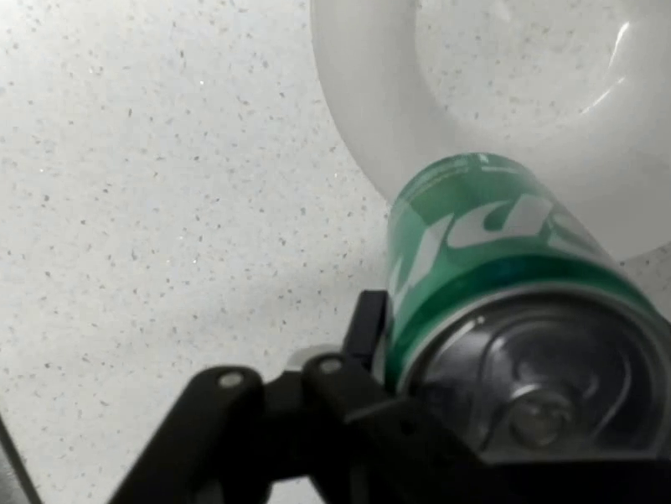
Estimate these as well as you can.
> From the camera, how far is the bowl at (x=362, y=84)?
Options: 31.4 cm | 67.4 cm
31.4 cm
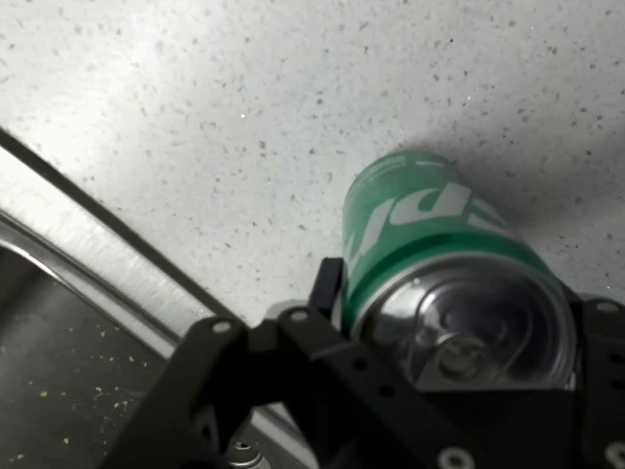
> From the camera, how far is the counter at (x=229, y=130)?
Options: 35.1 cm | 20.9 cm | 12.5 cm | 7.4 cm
20.9 cm
